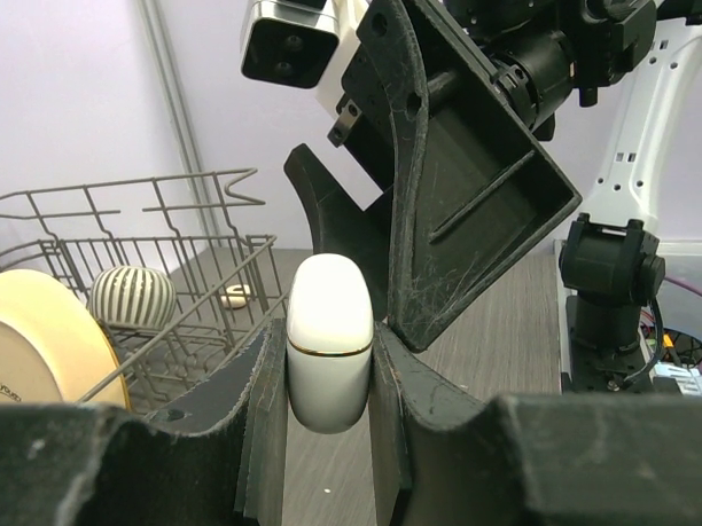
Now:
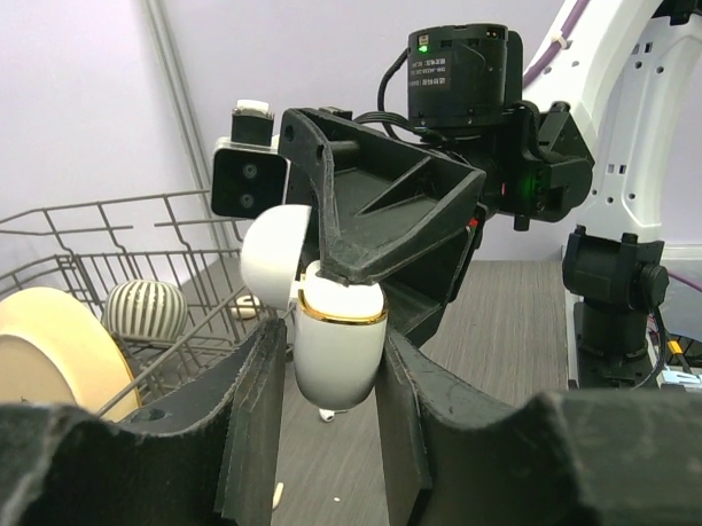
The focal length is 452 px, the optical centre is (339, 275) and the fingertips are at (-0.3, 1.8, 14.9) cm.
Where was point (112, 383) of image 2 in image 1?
[97, 370]
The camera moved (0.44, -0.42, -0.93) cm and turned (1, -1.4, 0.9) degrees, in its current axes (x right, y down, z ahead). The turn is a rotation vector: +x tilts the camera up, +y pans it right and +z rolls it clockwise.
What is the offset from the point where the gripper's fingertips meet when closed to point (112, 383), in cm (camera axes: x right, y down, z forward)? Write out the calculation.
Match in image 1: (97, 370)
Lens distortion: small
With the camera's turn undone = (97, 370) rotated by (-1, 1.4, -0.9) degrees = (112, 381)
Parallax in y = 381 − 383 = -2 px, too small to triangulate
Estimated depth ≈ 33.4 cm
Right of the camera ≈ -16.9 cm
Down from the camera ≈ 8.1 cm
From the fingertips = (right, down, depth) − fingertips = (-16.9, 8.1, 33.4) − (-0.3, 1.8, 14.9) = (-16.6, 6.3, 18.5) cm
Between the fingers? no
